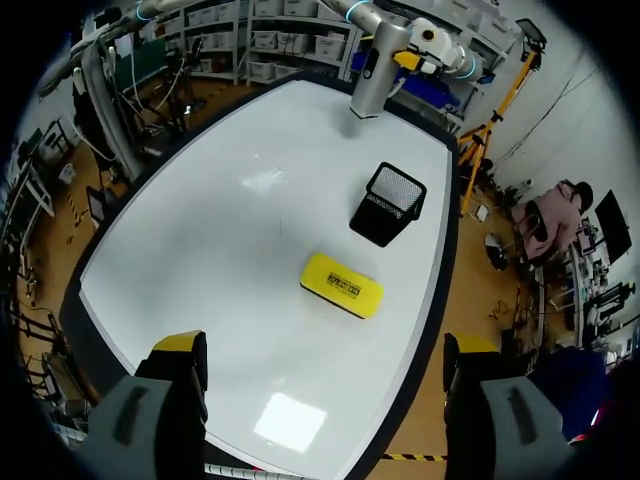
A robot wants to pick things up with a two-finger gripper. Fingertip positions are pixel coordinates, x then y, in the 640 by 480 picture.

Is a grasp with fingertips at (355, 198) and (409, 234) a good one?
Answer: Yes

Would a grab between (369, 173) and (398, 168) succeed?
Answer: No

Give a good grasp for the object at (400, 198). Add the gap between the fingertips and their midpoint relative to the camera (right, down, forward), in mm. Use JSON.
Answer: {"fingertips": [[358, 194], [413, 225]], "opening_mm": 90, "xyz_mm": [85, -49, 284]}

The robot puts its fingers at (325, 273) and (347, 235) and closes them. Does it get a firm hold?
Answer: No

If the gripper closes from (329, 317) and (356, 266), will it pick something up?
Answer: Yes

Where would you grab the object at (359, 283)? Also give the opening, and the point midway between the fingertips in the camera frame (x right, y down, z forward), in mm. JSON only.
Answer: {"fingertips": [[328, 313], [350, 265]], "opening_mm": 78, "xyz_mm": [21, 61, 290]}

